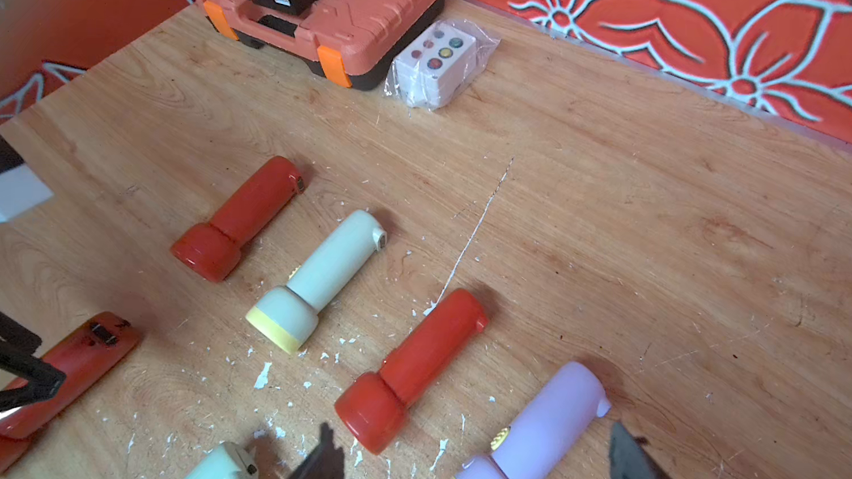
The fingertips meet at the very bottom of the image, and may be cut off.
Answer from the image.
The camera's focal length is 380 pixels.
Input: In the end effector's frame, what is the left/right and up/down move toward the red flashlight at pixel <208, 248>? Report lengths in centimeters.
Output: left by 22.7 / down by 6.1
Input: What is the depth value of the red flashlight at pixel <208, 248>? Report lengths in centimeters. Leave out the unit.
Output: 32.2
